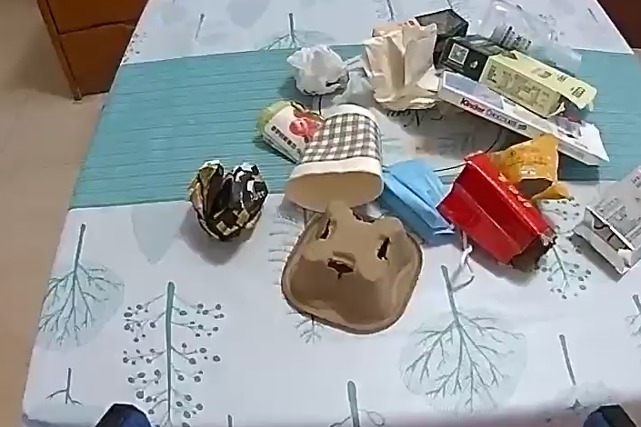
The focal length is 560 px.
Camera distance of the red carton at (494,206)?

The red carton at (494,206) sits about 44.0 cm away.

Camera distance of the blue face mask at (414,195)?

The blue face mask at (414,195) sits about 46.9 cm away.

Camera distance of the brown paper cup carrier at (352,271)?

The brown paper cup carrier at (352,271) sits about 41.3 cm away.

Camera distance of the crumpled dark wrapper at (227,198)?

The crumpled dark wrapper at (227,198) sits about 44.2 cm away.

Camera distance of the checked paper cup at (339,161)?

The checked paper cup at (339,161) sits about 45.9 cm away.

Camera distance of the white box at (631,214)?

The white box at (631,214) sits about 46.7 cm away.

